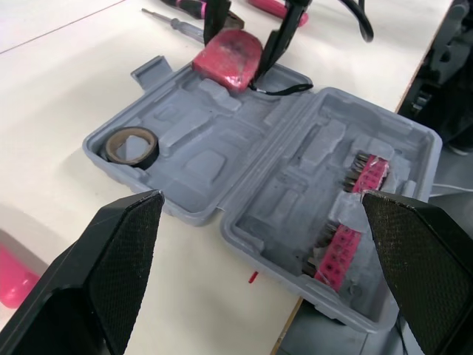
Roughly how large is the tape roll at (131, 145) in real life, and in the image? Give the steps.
Actual span ~ 4.5 cm
Edges: (106, 140), (158, 152)
Span in pixels = sqrt((158 - 106)**2 + (152 - 140)**2) = 53 px
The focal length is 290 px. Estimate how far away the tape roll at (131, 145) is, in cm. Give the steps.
Depth = focal length * actual span / span in pixels = 290 * 4.5 / 53 = 24.6 cm
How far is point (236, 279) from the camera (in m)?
0.182
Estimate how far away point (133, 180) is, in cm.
20.5
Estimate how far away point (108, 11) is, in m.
0.399
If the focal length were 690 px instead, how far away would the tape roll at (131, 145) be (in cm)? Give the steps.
Depth = focal length * actual span / span in pixels = 690 * 4.5 / 53 = 58.6 cm
